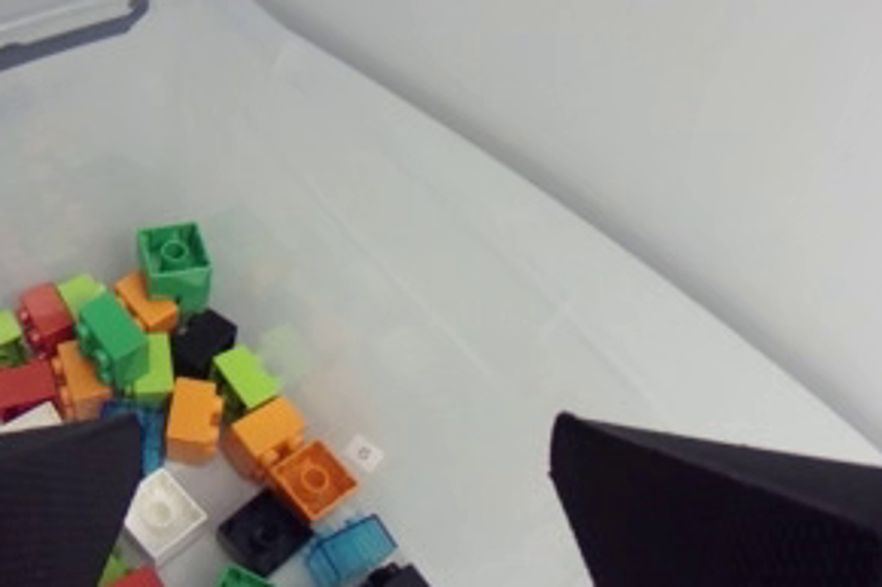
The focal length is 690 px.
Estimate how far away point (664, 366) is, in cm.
43.8
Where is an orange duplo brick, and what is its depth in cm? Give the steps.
Position in the image: (196, 396)
Endpoints: (193, 381), (193, 460)
Span in pixels = 460 − 381 = 79 px
True span ≈ 3.7 cm
Depth = focal length × true span / span in pixels = 690 × 3.7 / 79 = 32.3 cm
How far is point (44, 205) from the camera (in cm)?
30.9
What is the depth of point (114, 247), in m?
0.362
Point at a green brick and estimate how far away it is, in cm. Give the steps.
Position in the image: (171, 244)
Endpoints: (164, 226), (189, 314)
Span in pixels = √((189 − 164)² + (314 − 226)²) = 91 px
True span ≈ 4.7 cm
Depth = focal length × true span / span in pixels = 690 × 4.7 / 91 = 35.6 cm
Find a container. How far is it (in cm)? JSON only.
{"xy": [129, 111], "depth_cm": 30.4}
